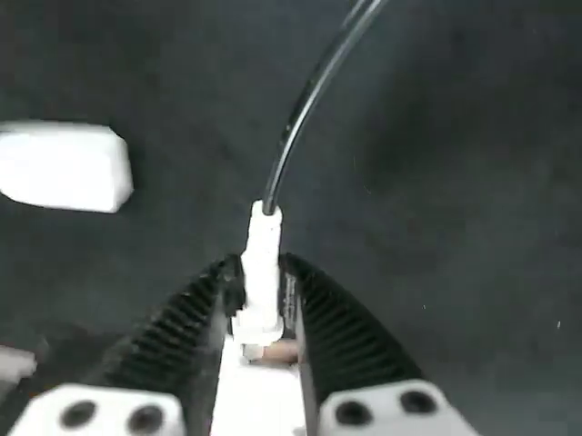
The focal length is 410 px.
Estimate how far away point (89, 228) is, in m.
0.212
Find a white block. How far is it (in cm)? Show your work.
Pixel: (59, 168)
Endpoints: (63, 208), (68, 123)
Span in pixels = sqrt((68 - 63)**2 + (208 - 123)**2) = 85 px
True span ~ 3.7 cm
Depth = focal length * true span / span in pixels = 410 * 3.7 / 85 = 17.8 cm
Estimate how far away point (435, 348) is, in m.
0.255
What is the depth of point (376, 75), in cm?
15.8
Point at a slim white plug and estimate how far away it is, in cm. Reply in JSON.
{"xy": [261, 240], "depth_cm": 12.5}
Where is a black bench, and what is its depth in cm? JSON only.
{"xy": [473, 182], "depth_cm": 18.3}
